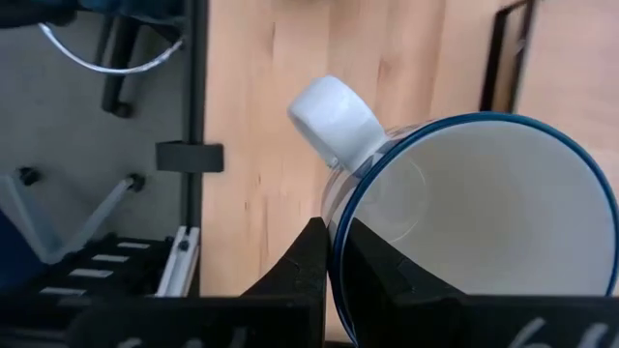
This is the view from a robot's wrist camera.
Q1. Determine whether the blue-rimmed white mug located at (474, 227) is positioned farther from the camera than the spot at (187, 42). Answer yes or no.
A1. no

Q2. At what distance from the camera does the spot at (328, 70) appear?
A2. 271 mm

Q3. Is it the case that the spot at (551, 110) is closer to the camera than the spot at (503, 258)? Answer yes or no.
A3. no

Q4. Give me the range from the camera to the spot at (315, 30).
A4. 265 mm

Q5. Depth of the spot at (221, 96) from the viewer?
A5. 276 mm

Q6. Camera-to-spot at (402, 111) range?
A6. 275 mm

